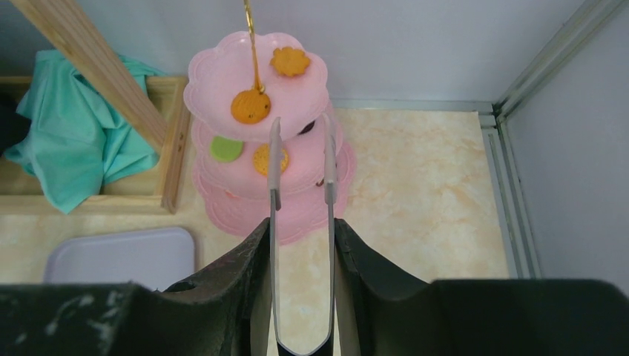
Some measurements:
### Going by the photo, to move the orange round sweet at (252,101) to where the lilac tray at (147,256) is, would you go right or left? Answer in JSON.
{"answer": "left"}

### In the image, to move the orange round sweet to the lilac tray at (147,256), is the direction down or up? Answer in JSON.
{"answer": "down"}

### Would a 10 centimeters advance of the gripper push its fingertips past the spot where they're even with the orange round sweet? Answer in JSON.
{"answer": false}

